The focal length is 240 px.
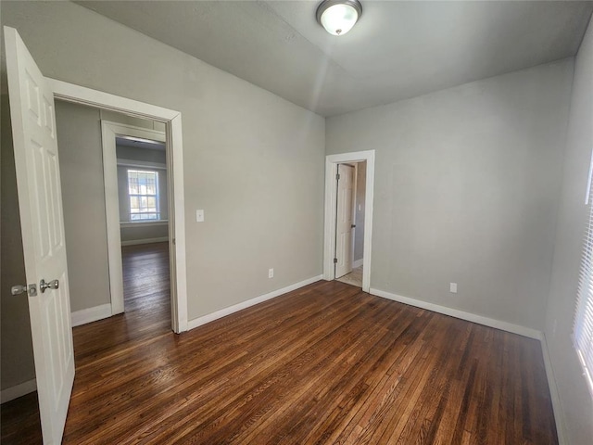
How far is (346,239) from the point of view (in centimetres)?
451

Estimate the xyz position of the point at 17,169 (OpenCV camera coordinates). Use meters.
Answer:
(-1.28, -0.24, 1.10)

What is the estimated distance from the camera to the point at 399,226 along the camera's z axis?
3.32m

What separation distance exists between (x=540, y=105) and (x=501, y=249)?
1.46 meters

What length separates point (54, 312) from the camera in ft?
4.75

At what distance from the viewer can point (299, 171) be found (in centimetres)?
369

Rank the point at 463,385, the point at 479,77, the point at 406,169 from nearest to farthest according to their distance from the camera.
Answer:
the point at 463,385
the point at 479,77
the point at 406,169

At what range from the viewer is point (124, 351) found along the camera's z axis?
2.19 m

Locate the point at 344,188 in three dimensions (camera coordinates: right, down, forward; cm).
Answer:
(85, -60, 429)

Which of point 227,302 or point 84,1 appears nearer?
point 84,1

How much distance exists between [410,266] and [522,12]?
8.51ft

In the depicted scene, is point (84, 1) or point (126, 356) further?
point (126, 356)

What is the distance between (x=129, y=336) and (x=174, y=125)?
2.14 metres

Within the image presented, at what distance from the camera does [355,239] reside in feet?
16.7

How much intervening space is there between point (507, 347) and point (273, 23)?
354 cm

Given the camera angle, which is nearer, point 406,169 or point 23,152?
point 23,152

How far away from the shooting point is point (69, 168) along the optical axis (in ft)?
8.31

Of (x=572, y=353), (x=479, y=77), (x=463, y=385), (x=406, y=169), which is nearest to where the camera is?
(x=572, y=353)

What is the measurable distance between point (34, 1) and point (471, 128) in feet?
12.7

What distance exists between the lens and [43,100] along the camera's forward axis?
1.46 metres

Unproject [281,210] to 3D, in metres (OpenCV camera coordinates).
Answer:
(-0.22, -0.17, 3.47)

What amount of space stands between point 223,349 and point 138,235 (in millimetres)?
6594

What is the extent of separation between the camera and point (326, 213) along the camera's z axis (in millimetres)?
4133
